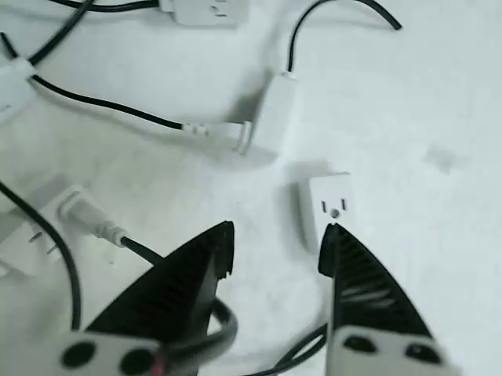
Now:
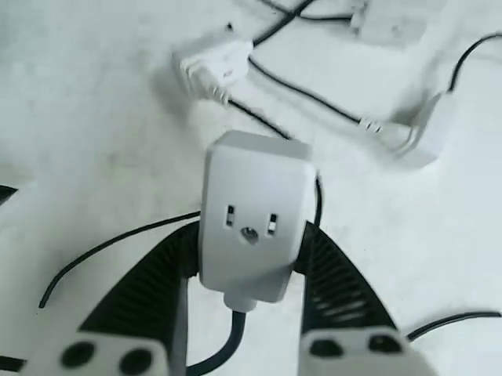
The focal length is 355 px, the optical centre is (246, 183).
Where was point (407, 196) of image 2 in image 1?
[259, 199]
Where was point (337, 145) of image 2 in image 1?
[167, 157]
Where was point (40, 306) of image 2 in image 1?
out of view
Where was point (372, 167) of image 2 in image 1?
[213, 174]
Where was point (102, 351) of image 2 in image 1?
on the gripper
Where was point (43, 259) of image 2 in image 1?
out of view
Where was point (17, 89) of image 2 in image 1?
out of view
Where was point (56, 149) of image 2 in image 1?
out of view
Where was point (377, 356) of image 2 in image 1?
on the gripper
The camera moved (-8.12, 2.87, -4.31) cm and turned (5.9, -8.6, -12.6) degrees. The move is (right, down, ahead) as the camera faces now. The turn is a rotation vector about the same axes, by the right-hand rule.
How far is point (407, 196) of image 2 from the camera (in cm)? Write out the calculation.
Same point in image 1: (259, 199)
Lens distortion: small
Corrected for the turn = (259, 199) rotated by (-5.9, 8.6, 12.6) degrees = (305, 245)
Parallax in x = 305 − 407 = -102 px
Pixels from centre = 305 − 246 = 59 px
Depth = (focal length × move right − pixels from centre × move ahead) ÷ parallax = (355 × (-8.12) − 59 × (-4.31)) ÷ (-102) = (-2882.6 − (-254.29)) ÷ (-102) = -2628.31 ÷ (-102) = 25.8 cm
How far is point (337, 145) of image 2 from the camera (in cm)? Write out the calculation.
Same point in image 1: (167, 157)
Lens distortion: small
Corrected for the turn = (167, 157) rotated by (-5.9, 8.6, 12.6) degrees = (225, 183)
Parallax in x = 225 − 337 = -112 px
Pixels from centre = 225 − 246 = -21 px
Depth = (focal length × move right − pixels from centre × move ahead) ÷ parallax = (355 × (-8.12) − (-21) × (-4.31)) ÷ (-112) = (-2882.6 − 90.51) ÷ (-112) = -2973.11 ÷ (-112) = 26.5 cm
